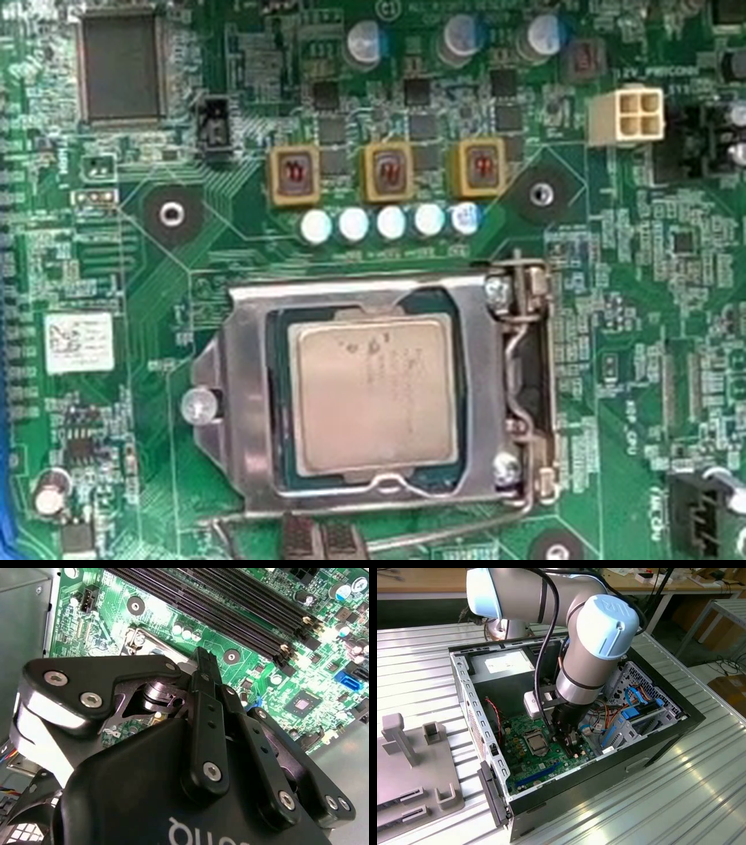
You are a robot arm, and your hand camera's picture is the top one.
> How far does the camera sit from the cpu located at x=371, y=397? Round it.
About 18 centimeters
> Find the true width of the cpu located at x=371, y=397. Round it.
About 3 centimeters
